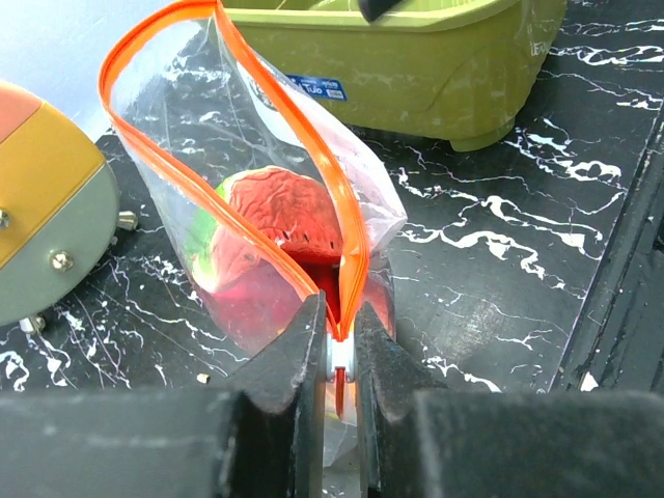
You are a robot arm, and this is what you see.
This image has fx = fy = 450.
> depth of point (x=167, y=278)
19.6in
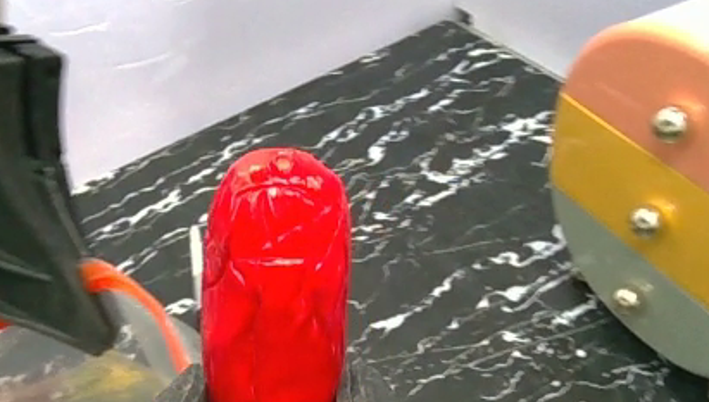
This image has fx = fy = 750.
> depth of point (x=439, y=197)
29.4in
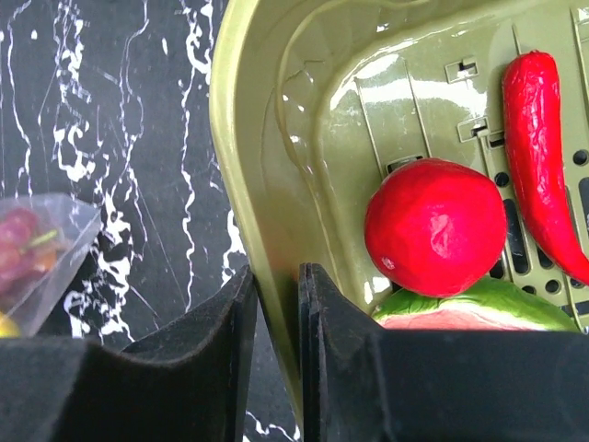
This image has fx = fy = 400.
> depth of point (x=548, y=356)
1.3in
